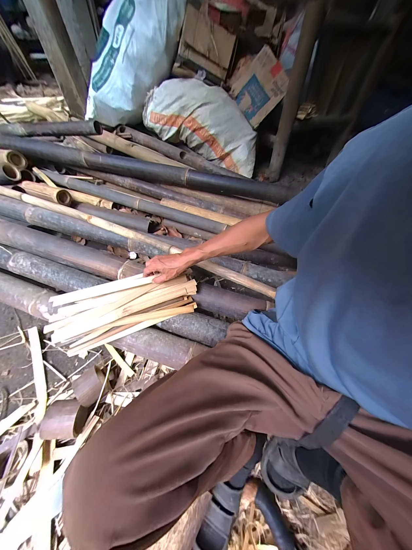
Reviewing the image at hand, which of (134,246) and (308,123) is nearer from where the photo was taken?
(134,246)

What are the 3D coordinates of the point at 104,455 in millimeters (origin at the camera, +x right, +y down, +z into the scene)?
(-103, 184, 186)

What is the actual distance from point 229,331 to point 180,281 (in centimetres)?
22.2

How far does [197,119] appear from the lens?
1.125 meters

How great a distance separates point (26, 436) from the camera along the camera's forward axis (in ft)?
1.456

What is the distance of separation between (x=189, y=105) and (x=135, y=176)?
24.37 inches

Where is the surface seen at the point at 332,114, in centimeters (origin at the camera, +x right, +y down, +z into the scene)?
(83.8, -105.8, 120.9)

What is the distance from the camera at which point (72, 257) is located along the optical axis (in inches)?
25.22

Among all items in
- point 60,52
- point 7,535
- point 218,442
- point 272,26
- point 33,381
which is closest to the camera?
point 218,442

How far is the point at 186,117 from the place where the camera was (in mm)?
1156

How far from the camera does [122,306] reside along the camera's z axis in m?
0.512

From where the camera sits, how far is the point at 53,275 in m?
0.609

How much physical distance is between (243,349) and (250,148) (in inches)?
53.61

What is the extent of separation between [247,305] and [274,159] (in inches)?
50.62

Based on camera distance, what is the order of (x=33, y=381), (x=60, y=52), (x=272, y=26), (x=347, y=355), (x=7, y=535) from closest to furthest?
(x=347, y=355) < (x=7, y=535) < (x=33, y=381) < (x=60, y=52) < (x=272, y=26)

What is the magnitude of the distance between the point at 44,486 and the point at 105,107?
1.749 meters

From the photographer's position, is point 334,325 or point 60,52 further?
point 60,52

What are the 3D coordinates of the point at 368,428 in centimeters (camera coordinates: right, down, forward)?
(23.6, 22.3, 26.6)

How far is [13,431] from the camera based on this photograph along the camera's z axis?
1.502ft

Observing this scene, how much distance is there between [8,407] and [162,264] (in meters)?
0.567

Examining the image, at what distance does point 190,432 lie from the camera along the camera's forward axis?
230 mm

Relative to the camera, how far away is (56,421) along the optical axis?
1.421 feet

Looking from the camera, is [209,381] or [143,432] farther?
[209,381]
